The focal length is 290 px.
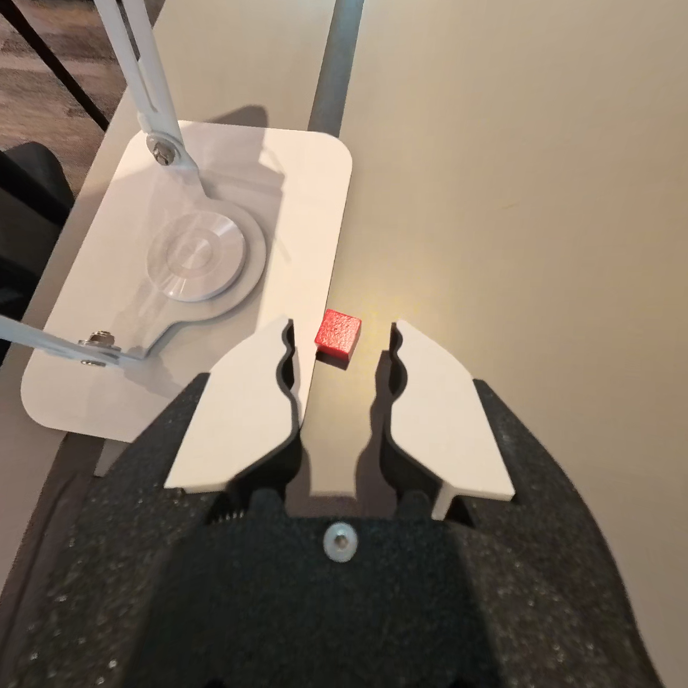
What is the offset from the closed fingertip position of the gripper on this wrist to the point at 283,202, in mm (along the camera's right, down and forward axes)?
(-40, -86, 52)

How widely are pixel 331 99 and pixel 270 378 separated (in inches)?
9.53

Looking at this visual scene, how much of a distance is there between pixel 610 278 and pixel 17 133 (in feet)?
6.774

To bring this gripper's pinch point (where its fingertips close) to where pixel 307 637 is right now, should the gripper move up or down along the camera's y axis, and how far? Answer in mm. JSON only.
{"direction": "down", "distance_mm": 50}

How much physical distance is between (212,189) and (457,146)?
17.7 centimetres

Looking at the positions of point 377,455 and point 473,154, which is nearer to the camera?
point 377,455

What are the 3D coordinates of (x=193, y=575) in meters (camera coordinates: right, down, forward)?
(-0.023, 0.036, 0.045)

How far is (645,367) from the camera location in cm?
16.1

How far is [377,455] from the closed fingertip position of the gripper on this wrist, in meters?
0.073

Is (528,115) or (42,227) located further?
(42,227)

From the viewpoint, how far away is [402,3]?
250 mm

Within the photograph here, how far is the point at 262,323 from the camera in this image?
6.82 inches

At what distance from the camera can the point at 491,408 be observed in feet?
0.268

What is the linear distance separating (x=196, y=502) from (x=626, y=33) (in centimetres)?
41.5

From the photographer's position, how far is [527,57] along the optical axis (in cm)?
22.7

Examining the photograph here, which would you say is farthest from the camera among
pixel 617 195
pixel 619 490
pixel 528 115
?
pixel 528 115

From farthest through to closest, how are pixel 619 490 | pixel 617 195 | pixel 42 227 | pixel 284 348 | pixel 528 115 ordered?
pixel 42 227, pixel 528 115, pixel 617 195, pixel 619 490, pixel 284 348

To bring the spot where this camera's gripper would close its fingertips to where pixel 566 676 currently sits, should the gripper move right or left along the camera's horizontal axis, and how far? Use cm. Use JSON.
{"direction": "right", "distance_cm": 2.9}

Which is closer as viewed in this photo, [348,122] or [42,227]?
[348,122]

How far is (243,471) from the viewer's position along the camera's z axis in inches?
2.51

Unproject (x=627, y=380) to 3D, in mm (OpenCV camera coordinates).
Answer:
(157, 20, 160)

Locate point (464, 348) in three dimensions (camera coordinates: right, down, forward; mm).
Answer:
(71, 2, 168)

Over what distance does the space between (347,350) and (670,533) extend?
180mm

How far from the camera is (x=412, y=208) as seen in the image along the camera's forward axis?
19.5 centimetres

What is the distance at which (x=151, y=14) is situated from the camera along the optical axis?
1.394 meters

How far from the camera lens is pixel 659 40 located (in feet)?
0.743

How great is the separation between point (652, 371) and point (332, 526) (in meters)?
0.206
